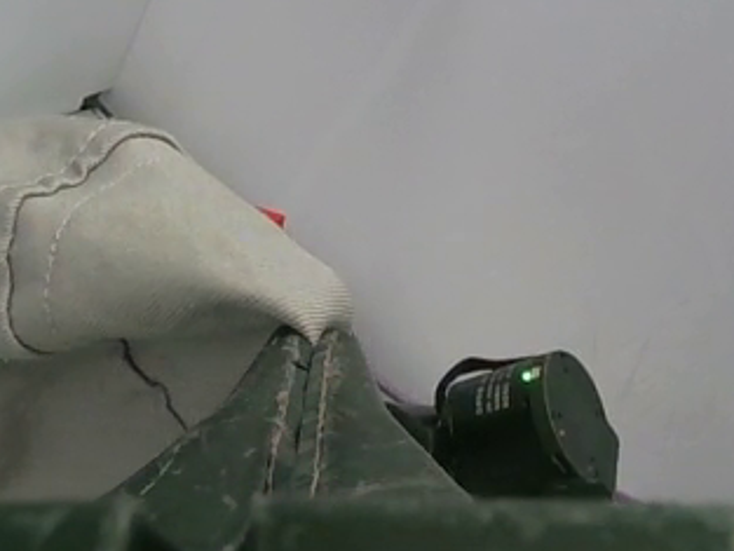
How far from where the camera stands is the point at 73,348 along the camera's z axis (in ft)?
0.58

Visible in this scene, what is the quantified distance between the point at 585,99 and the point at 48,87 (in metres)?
0.52

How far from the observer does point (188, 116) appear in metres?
0.97

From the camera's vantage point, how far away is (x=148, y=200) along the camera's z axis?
17.0 centimetres

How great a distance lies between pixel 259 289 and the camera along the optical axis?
150 millimetres

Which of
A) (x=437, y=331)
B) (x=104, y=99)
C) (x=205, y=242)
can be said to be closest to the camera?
(x=205, y=242)

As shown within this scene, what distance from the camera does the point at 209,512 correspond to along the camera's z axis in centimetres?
7.8

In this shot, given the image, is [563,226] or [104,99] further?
[104,99]

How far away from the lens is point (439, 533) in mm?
34

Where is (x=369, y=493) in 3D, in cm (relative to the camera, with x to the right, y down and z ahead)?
(0.0, 1.9, 8.3)

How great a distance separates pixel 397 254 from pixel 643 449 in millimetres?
286

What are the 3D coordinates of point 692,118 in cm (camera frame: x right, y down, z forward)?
(24.9, -12.0, 70.3)

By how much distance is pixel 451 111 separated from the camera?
807 mm

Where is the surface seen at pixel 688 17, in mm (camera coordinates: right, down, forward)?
(238, -191, 678)

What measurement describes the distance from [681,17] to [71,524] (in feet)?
2.36

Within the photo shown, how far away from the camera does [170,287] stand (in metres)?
0.16

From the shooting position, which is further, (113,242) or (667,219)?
(667,219)

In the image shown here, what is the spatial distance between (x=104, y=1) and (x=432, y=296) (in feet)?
1.38

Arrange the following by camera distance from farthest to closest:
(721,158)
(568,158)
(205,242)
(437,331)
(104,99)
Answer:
(104,99), (437,331), (568,158), (721,158), (205,242)

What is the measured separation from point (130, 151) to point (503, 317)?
2.300ft

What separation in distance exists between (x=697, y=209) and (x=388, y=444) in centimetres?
68.6

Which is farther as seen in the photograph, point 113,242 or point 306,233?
point 306,233

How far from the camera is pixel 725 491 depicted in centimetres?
80.8
